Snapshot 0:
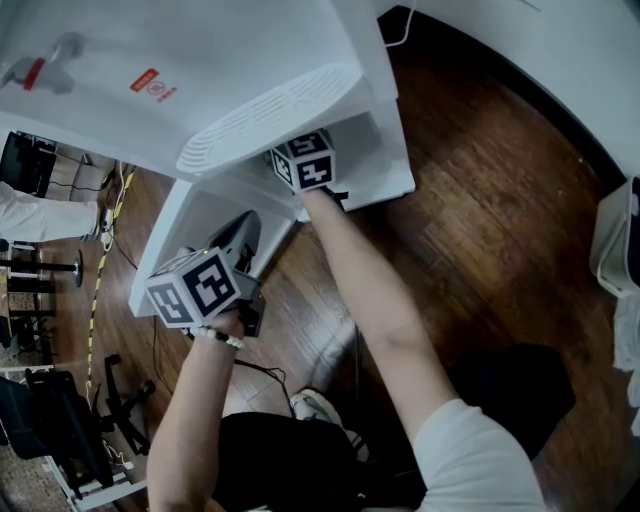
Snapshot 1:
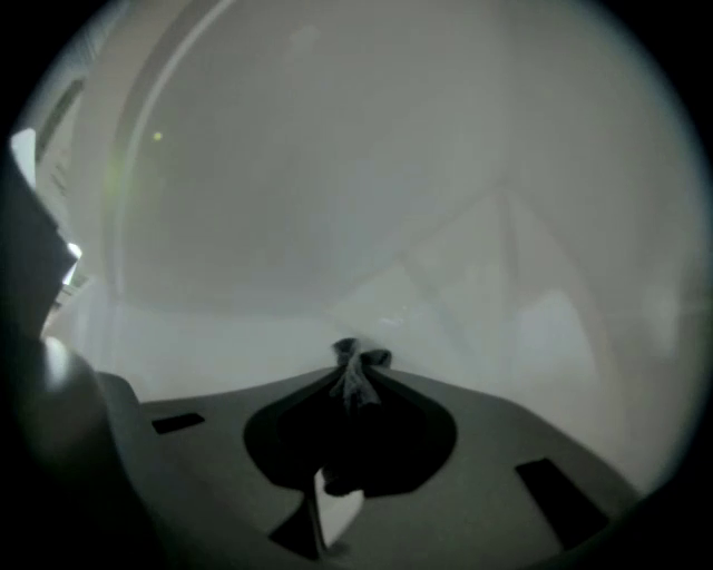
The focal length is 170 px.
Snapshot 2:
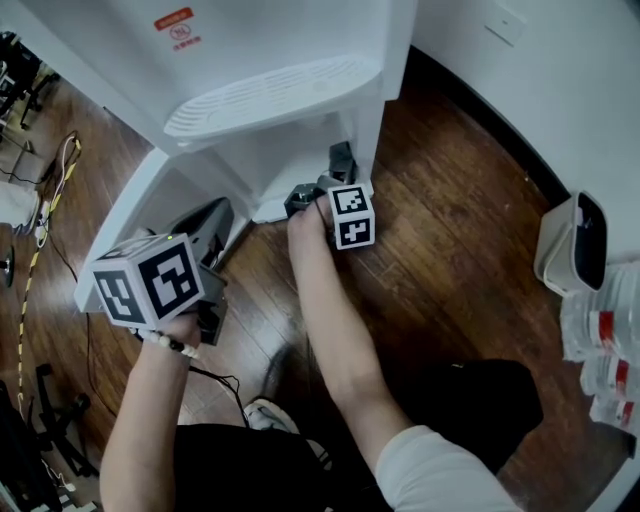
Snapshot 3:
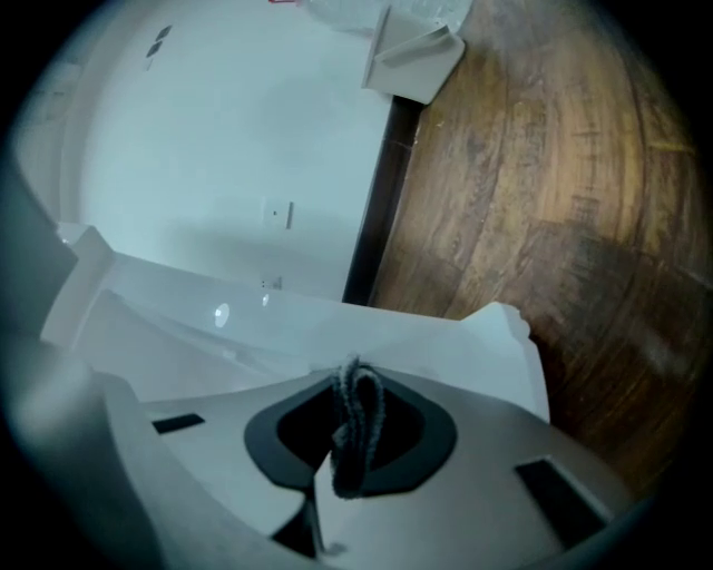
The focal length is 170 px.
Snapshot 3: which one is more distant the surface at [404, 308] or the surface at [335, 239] surface at [335, 239]
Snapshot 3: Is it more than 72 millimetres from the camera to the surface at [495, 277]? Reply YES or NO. YES
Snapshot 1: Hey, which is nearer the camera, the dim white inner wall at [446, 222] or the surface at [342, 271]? dim white inner wall at [446, 222]
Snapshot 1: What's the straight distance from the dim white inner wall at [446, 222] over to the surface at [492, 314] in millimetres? 75
